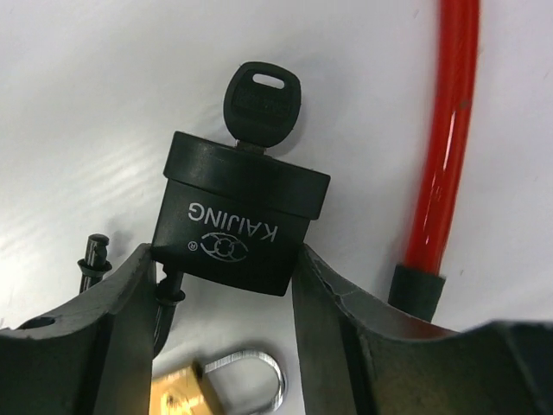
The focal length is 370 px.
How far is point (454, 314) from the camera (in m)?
0.146
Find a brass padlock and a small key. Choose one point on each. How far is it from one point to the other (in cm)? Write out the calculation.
Brass padlock: pixel (181, 391), depth ~ 15.4 cm
Small key: pixel (260, 105), depth ~ 12.9 cm
Difference across the image ~ 11.5 cm
Depth difference = 15.4 - 12.9 = 2.5 cm
Total distance = sqrt(difference across the image**2 + depth difference**2) = sqrt(11.5**2 + 2.5**2) = 11.8 cm
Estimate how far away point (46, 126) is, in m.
0.161
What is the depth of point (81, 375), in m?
0.065
